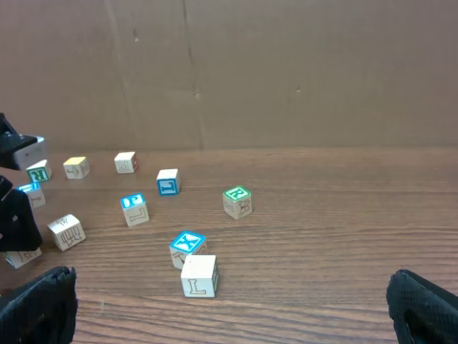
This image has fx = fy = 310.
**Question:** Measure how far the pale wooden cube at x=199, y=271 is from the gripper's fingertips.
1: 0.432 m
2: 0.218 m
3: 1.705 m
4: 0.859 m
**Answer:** 2

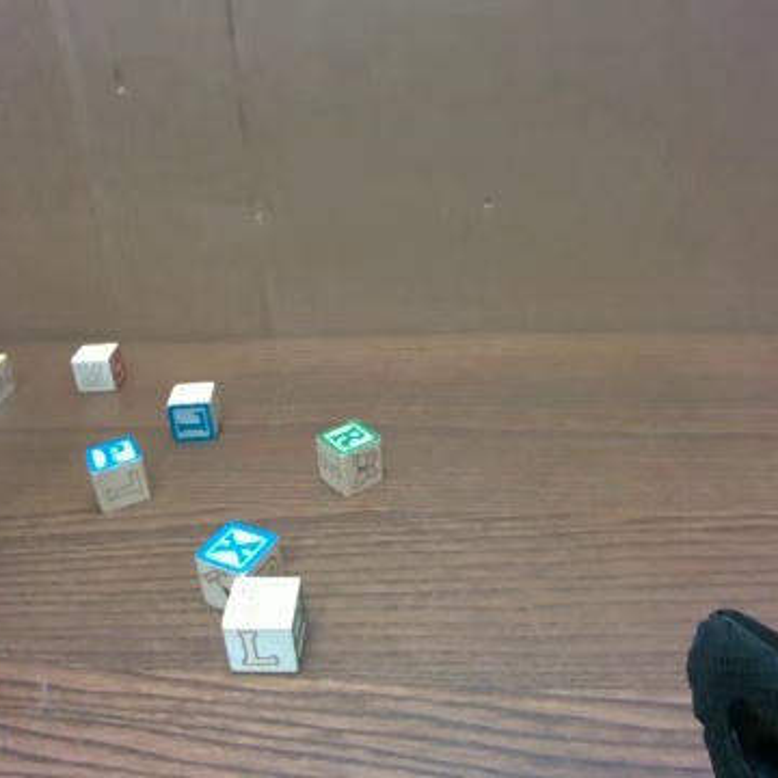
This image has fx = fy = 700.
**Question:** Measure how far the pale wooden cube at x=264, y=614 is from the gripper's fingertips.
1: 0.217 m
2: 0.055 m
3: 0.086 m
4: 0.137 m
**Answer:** 1

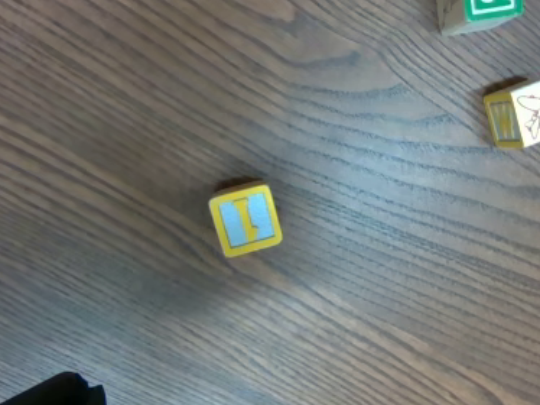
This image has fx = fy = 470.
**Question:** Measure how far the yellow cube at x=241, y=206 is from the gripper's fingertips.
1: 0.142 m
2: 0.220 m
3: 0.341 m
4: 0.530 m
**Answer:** 1

